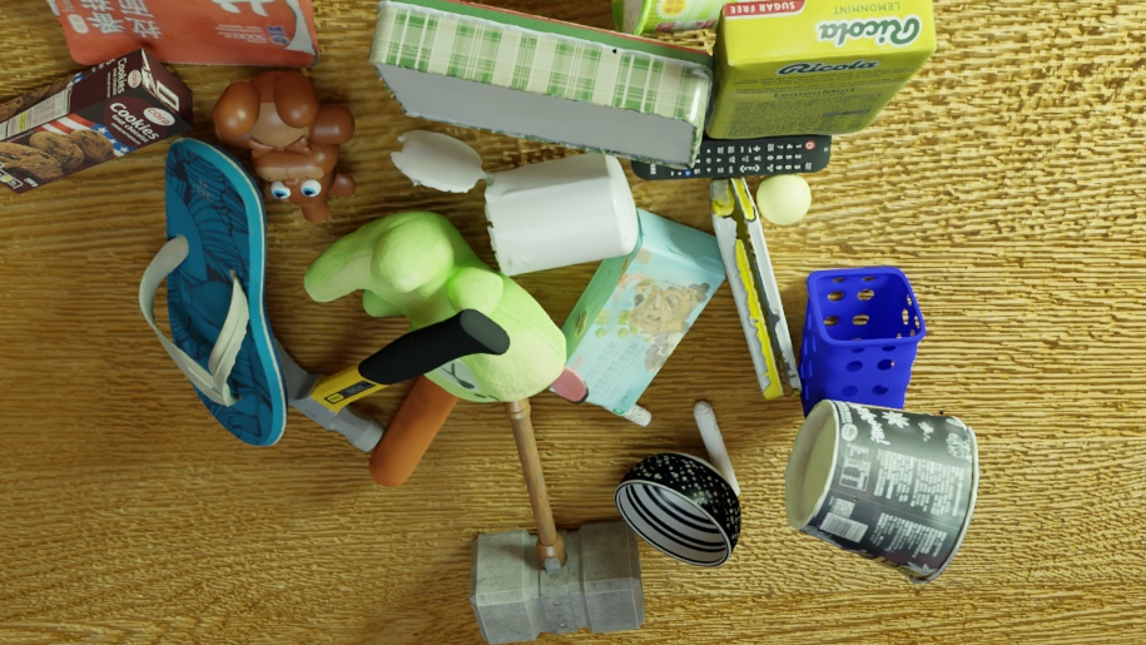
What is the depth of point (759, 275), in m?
0.885
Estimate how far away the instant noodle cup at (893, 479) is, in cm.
89.6
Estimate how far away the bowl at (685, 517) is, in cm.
106.5
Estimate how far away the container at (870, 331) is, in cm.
94.3
